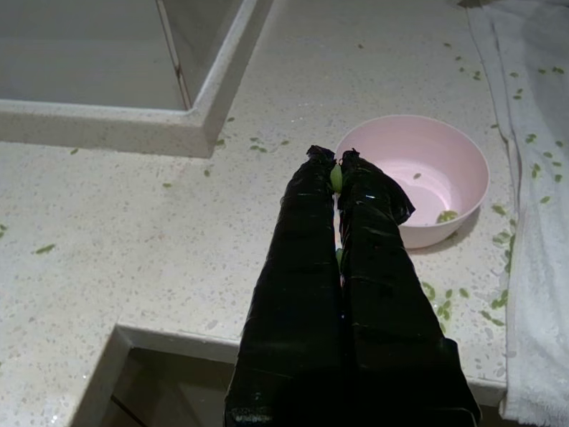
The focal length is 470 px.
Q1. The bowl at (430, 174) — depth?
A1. 417 millimetres

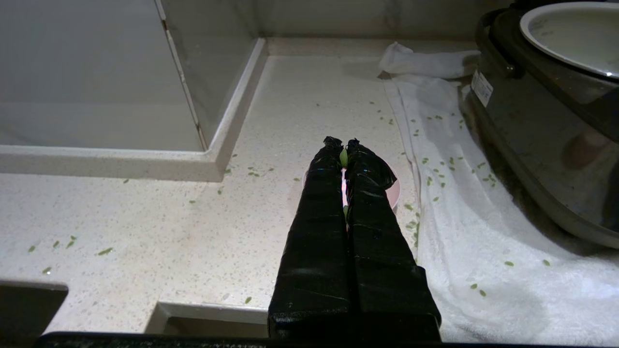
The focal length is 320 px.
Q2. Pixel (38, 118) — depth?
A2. 412 millimetres

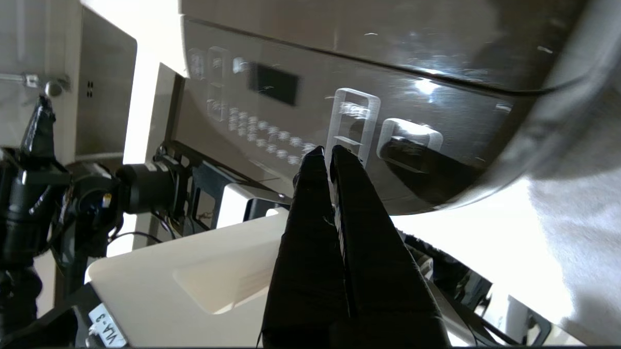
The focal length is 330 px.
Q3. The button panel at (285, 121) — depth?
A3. 182 millimetres

